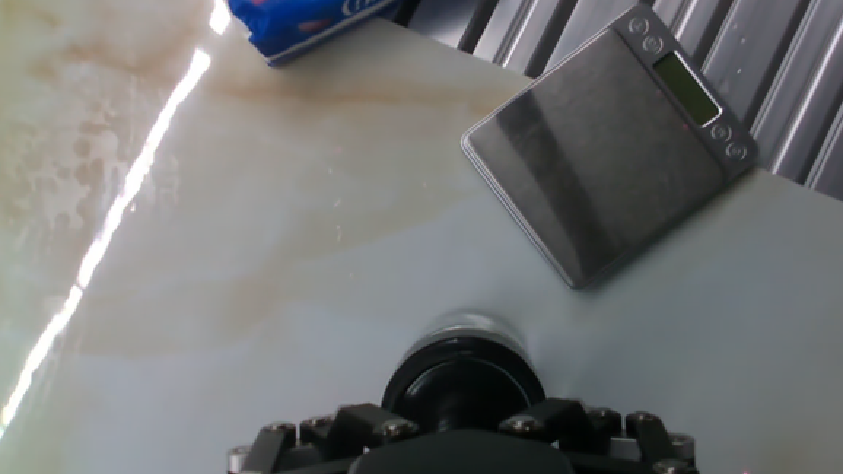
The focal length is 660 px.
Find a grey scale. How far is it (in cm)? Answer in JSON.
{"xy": [613, 136], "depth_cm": 35.0}
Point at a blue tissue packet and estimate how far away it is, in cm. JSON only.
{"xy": [328, 3], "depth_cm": 33.4}
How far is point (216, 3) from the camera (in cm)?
37.4
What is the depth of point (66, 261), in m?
0.369
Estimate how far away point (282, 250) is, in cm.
36.6
